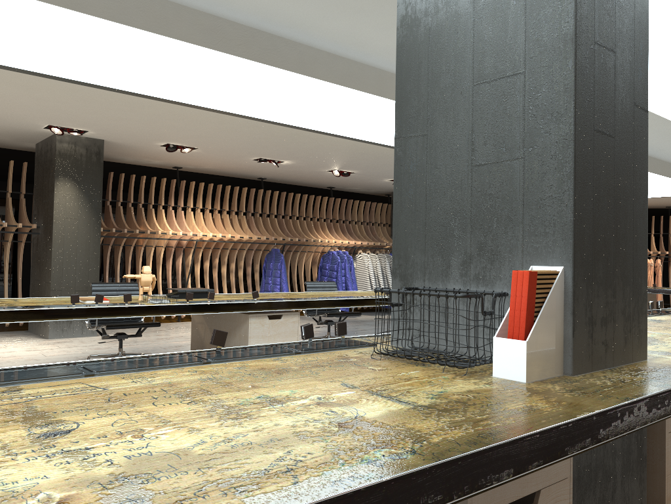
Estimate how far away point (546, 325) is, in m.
1.97
